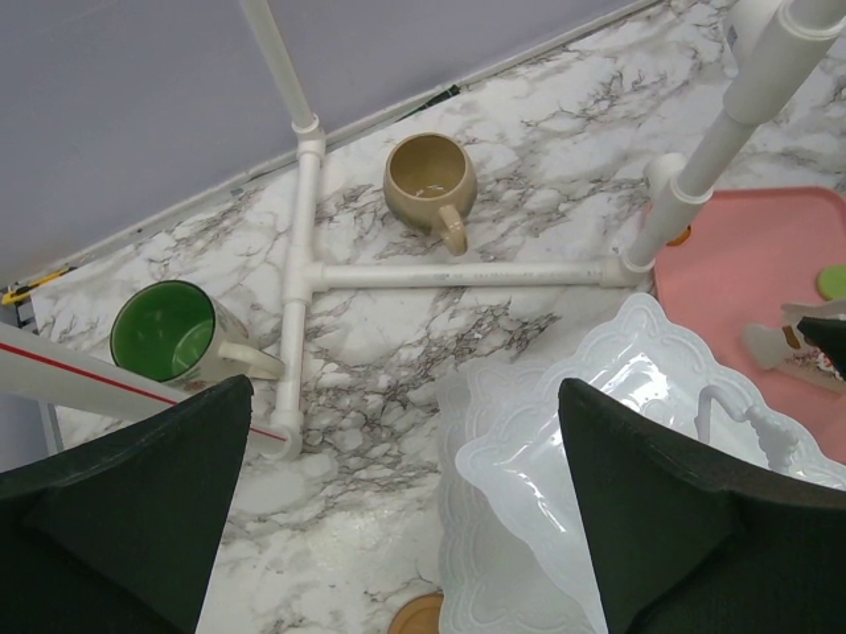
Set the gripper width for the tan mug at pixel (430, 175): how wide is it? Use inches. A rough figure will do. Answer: Looks like 4in.
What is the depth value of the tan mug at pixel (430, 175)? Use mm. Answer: Roughly 581mm from the viewpoint.
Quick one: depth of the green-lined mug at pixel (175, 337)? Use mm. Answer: I'd estimate 534mm.
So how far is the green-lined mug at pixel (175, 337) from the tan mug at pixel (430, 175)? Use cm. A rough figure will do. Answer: The distance is about 32cm.
